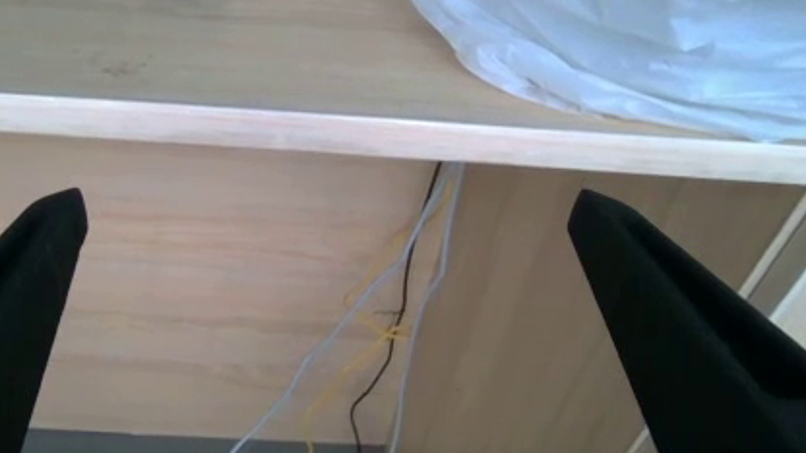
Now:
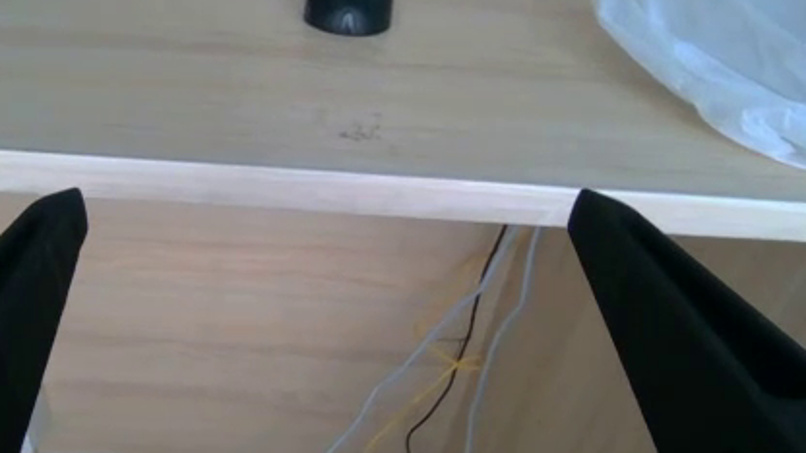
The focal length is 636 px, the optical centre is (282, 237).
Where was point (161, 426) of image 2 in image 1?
[113, 397]
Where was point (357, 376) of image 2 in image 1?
[297, 348]
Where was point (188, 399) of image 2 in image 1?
[136, 370]
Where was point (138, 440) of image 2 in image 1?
[92, 410]
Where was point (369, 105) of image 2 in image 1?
[148, 47]
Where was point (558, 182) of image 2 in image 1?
[277, 107]
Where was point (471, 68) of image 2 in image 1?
[273, 19]
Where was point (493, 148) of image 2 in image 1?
[238, 80]
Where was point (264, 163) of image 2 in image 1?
[11, 89]
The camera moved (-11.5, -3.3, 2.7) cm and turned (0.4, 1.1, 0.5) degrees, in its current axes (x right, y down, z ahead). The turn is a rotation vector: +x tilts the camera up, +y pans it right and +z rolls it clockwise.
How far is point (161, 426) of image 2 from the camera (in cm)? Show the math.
Match in image 1: (113, 397)
Lens distortion: small
Without the rotation = (113, 397) rotated by (-0.4, -1.1, -0.5) degrees = (101, 404)
Shift in x = 101 − 161 = -60 px
Pixels from centre = 101 − 282 = -181 px
Depth = (focal length × move right − pixels from centre × move ahead) / shift = (636 × (-11.5) − (-181) × 2.7) / (-60) = (-7314 − (-488.7)) / (-60) = -6825.3 / (-60) = 113.8 cm
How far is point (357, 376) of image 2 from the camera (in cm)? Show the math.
Match in image 1: (297, 348)
Lens distortion: small
Without the rotation = (297, 348) rotated by (-0.4, -1.1, -0.5) degrees = (286, 352)
Shift in x = 286 − 357 = -71 px
Pixels from centre = 286 − 282 = 4 px
Depth = (focal length × move right − pixels from centre × move ahead) / shift = (636 × (-11.5) − 4 × 2.7) / (-71) = (-7314 − 10.8) / (-71) = -7324.8 / (-71) = 103.2 cm
